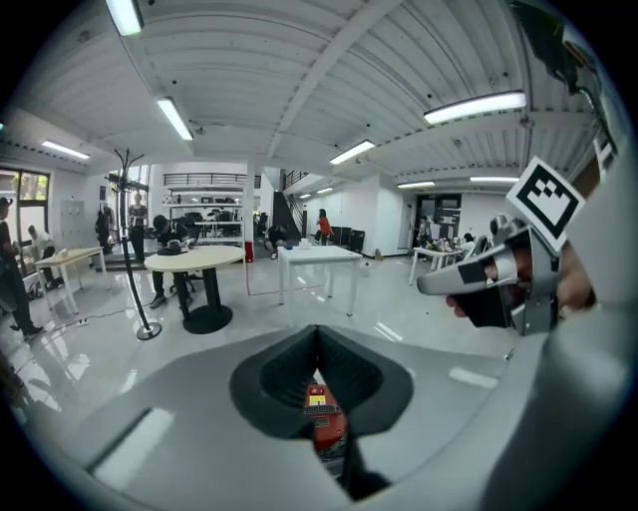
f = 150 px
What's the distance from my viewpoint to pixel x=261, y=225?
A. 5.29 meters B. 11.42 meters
A. 5.29 meters
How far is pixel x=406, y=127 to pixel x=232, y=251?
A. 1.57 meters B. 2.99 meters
B. 2.99 meters
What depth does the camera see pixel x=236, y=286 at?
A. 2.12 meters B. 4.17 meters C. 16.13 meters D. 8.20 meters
A. 2.12 meters
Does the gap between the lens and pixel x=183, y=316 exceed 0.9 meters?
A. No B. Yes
B. Yes
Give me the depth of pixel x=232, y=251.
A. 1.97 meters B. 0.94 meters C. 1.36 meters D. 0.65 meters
C. 1.36 meters
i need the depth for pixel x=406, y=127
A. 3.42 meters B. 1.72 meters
B. 1.72 meters
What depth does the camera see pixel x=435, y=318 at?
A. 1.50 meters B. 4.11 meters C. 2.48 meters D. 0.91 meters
A. 1.50 meters
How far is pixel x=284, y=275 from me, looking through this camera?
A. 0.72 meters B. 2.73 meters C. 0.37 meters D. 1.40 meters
B. 2.73 meters
